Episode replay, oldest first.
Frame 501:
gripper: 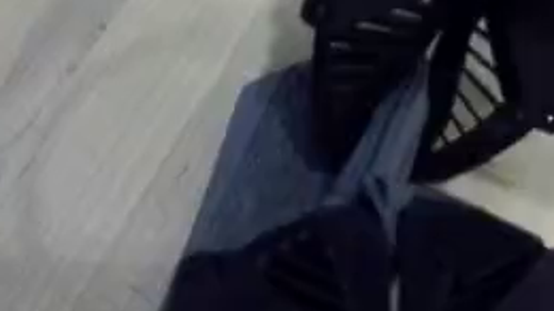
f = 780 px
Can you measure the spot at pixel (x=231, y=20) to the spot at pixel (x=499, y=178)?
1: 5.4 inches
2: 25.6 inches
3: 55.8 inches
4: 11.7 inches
1
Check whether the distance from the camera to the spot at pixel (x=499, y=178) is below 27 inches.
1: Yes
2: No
1
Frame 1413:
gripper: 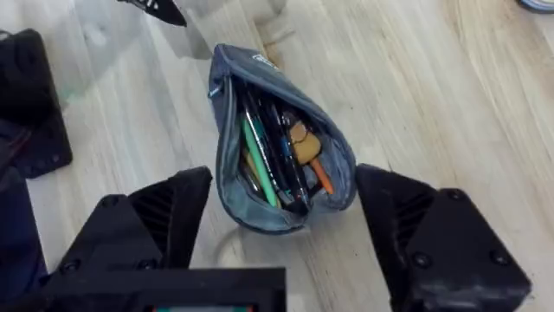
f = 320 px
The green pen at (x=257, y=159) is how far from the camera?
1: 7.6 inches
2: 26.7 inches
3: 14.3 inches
3
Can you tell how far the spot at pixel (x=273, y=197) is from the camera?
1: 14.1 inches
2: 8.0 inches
1
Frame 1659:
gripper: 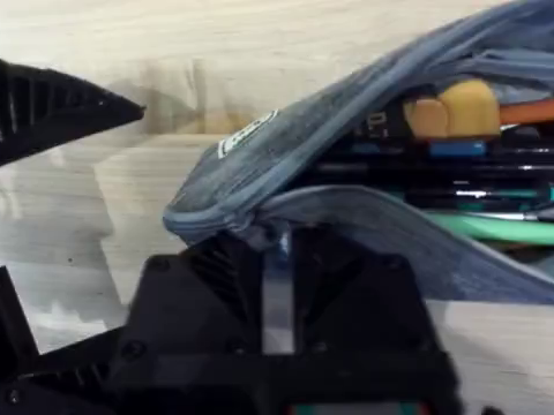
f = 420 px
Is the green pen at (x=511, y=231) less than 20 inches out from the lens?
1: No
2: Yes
2
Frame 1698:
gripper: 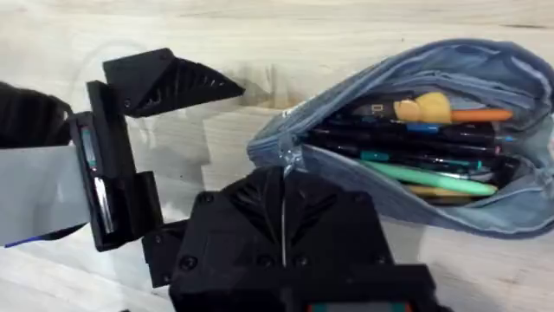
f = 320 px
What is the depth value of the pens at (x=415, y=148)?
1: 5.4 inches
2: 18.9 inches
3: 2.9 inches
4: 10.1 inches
4
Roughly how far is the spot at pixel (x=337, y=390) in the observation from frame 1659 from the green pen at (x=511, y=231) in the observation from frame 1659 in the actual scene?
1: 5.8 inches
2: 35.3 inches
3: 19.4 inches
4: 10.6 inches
1
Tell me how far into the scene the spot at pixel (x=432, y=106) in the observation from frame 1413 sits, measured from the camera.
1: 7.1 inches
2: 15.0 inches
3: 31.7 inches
2
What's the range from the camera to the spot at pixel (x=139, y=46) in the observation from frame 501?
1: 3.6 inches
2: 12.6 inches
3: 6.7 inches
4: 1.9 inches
2
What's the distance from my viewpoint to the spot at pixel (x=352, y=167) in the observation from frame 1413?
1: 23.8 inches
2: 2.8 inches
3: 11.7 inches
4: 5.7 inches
3
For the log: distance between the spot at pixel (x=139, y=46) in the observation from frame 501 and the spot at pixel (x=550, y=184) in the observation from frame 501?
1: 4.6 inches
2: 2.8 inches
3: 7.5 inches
3
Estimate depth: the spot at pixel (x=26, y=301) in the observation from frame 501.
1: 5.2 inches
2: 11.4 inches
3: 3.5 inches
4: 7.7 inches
2
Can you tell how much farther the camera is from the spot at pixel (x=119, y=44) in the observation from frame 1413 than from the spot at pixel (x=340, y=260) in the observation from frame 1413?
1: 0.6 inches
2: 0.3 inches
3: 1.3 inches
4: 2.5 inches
4
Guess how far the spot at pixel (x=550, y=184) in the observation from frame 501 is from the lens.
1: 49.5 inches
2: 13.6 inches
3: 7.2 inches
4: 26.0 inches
2
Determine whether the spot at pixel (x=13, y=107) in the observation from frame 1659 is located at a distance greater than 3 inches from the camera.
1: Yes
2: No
1
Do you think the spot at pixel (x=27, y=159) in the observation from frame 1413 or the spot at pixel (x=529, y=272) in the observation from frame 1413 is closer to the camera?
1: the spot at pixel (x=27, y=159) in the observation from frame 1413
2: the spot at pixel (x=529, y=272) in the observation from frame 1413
2
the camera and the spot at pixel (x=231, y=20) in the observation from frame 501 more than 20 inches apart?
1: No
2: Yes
1
